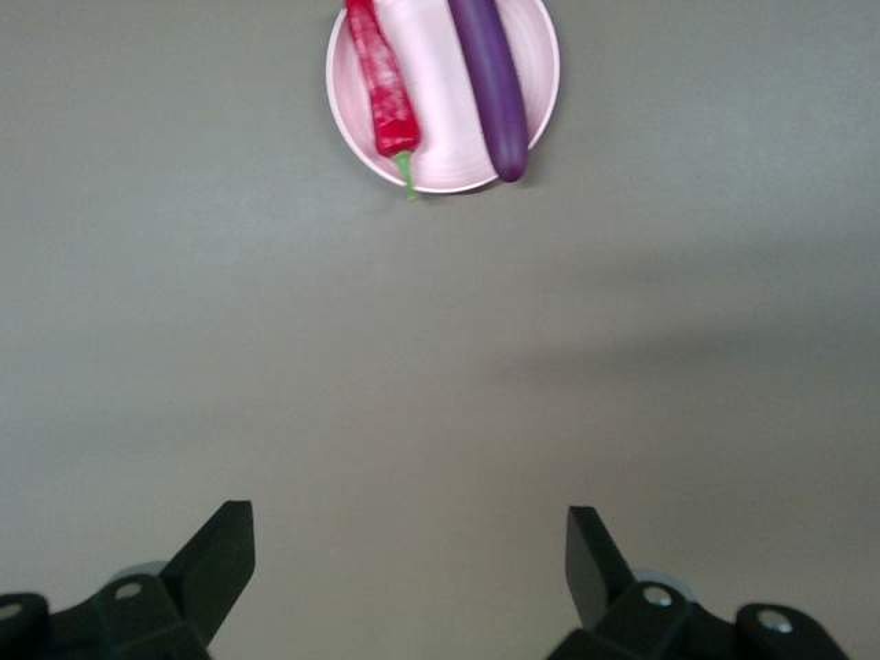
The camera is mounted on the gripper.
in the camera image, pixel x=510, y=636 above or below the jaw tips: below
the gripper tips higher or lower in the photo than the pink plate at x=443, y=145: lower
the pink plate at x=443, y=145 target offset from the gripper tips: right by 1cm, up by 21cm, forward by 34cm
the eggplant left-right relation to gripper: right
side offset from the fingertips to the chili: left by 4cm
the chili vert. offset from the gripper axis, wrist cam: up by 24cm
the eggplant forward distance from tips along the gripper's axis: 28cm
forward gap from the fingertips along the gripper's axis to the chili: 30cm
